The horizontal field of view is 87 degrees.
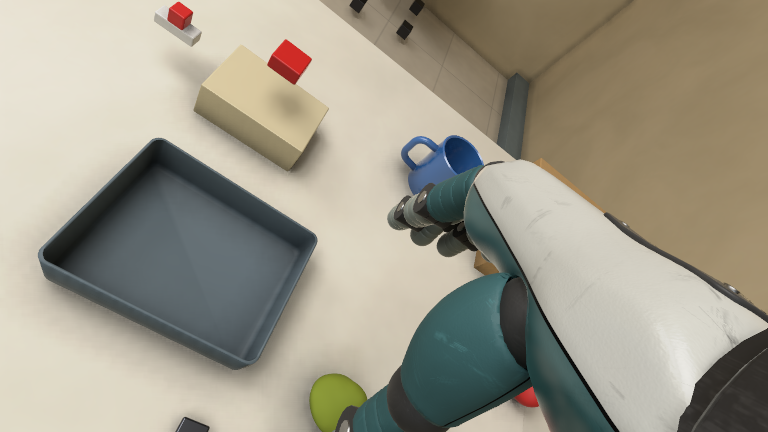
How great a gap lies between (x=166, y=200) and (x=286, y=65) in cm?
18.8

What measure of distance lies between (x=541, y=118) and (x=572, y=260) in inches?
96.62

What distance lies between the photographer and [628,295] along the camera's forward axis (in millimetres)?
73

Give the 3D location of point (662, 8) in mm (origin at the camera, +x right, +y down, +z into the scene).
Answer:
(1329, -990, 1928)

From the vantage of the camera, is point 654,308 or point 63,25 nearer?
point 654,308

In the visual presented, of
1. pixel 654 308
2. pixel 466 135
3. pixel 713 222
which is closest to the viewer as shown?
pixel 654 308

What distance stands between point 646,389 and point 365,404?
0.094m

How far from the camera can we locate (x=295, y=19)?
0.639 m

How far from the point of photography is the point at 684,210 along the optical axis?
1251 millimetres

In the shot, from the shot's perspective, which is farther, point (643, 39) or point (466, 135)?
point (643, 39)

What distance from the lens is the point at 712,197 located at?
1199 mm

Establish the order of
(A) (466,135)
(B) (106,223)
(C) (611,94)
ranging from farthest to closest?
(C) (611,94)
(A) (466,135)
(B) (106,223)

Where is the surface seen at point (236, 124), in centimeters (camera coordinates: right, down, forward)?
(-17.3, -10.7, 47.4)

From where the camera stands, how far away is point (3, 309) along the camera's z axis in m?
0.320

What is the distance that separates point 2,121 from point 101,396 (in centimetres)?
26.5

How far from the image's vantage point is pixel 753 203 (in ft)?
3.587

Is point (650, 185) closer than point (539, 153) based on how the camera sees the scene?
Yes

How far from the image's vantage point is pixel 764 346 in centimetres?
6.0

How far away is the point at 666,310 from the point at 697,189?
4.946 ft

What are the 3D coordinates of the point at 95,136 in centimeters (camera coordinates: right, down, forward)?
(-29.2, -8.0, 40.8)

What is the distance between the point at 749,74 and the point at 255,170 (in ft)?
5.396

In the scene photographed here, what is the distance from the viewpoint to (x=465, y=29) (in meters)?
2.558

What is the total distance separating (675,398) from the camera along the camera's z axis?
0.199 ft
